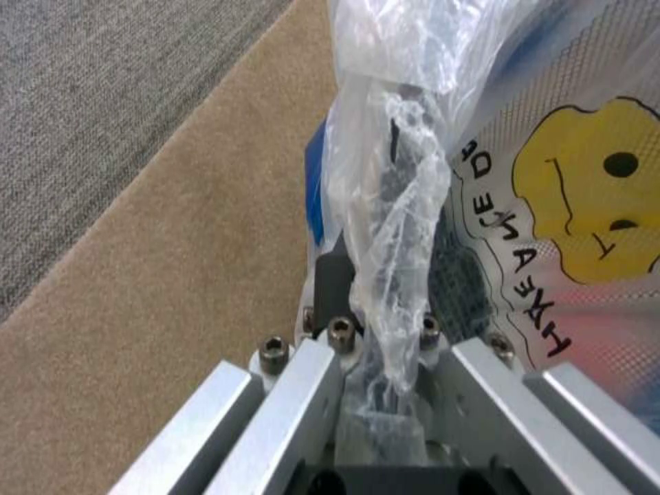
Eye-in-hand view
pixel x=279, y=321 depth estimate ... 15.1 in
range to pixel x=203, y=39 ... 19.2 in
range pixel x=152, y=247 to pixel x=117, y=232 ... 1.5 in
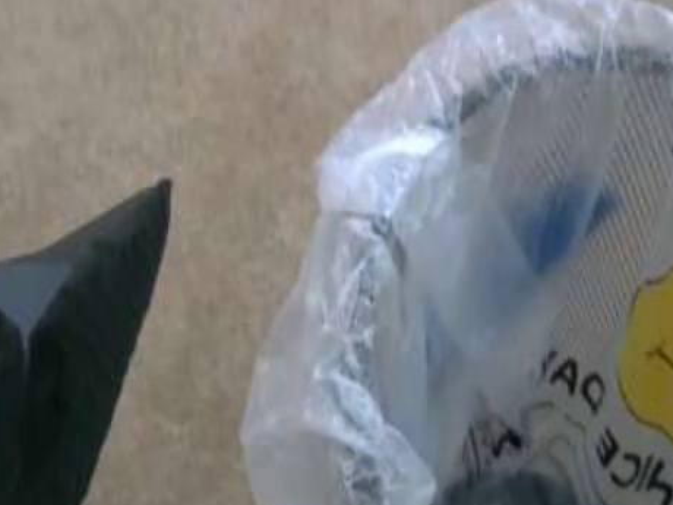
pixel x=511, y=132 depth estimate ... 10.4 in
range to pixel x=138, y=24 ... 25.7 in
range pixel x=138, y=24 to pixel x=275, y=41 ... 4.9 in
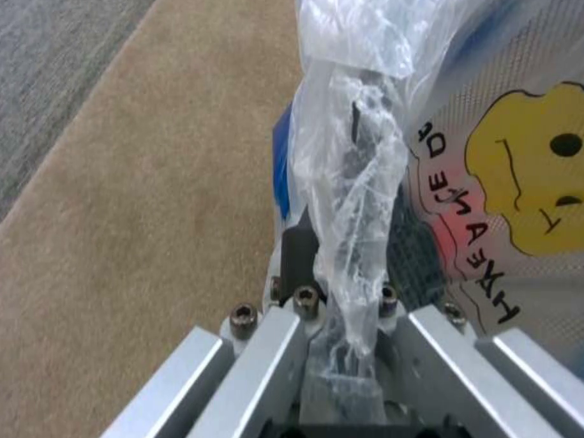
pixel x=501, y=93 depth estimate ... 7.2 in
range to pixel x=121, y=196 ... 15.7 in
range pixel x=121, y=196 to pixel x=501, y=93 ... 16.0 in
